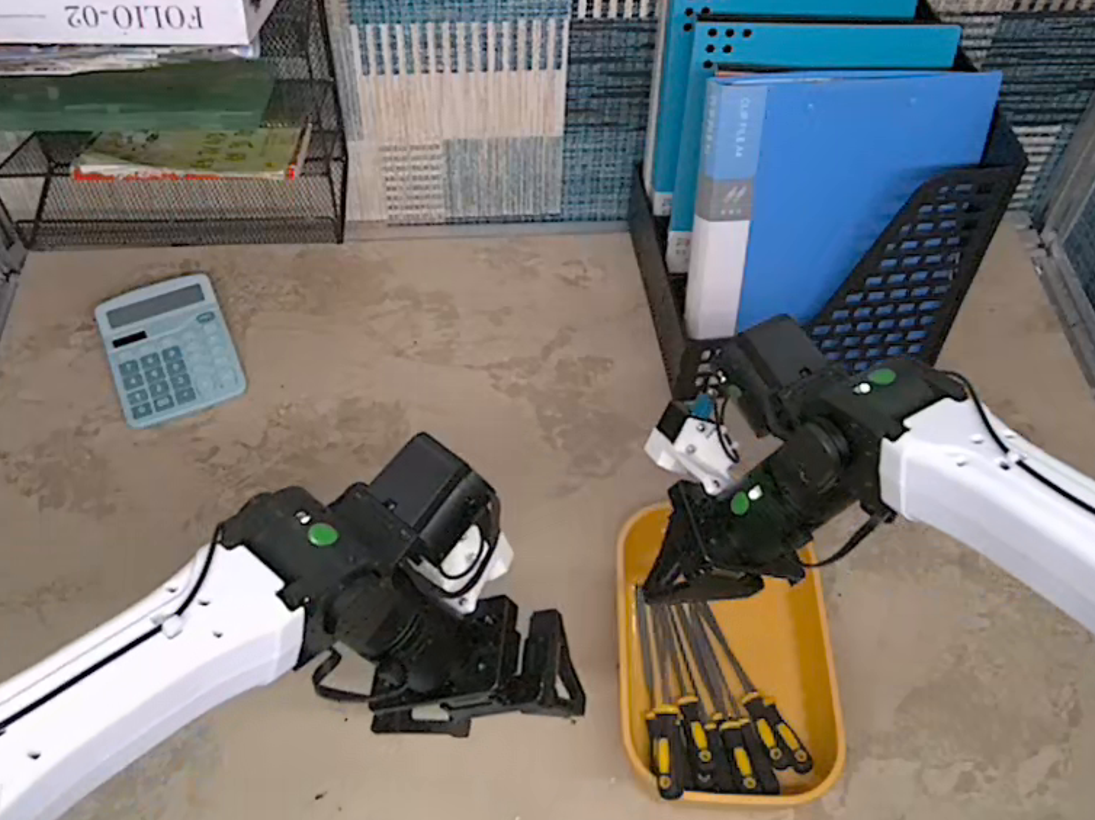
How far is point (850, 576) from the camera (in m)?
0.966
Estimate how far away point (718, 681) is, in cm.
90.1
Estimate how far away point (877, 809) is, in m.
0.848
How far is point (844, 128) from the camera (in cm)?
93.1
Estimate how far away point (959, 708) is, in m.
0.890
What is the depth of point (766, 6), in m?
1.006
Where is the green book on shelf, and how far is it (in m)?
(199, 96), 1.056 m
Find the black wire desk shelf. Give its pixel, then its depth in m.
(143, 84), 1.021 m
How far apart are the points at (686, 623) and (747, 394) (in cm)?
29.2
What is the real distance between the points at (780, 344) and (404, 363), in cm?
49.5
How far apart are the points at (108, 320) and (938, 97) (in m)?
0.807
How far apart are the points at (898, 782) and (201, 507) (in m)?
0.634
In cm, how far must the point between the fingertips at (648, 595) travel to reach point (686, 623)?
13.2
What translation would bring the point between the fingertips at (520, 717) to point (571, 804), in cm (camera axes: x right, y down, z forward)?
4.1, 9.5, 8.3
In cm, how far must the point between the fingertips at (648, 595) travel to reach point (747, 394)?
18.9
